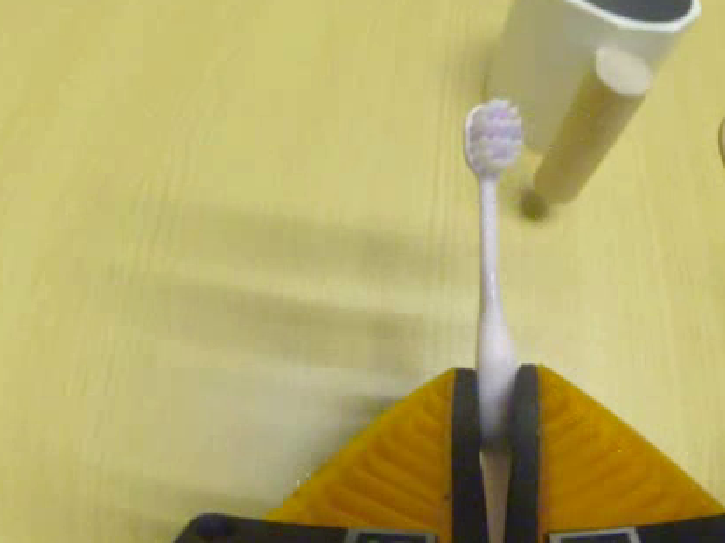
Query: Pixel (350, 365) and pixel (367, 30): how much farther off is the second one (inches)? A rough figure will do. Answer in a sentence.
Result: Compared with pixel (350, 365), pixel (367, 30) is farther from the lens by 3 inches.
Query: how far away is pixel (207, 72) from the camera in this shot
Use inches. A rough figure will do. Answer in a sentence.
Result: From where the picture was taken, pixel (207, 72) is about 11 inches away.
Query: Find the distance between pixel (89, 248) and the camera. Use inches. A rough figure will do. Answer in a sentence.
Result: In this image, the depth of pixel (89, 248) is roughly 10 inches.
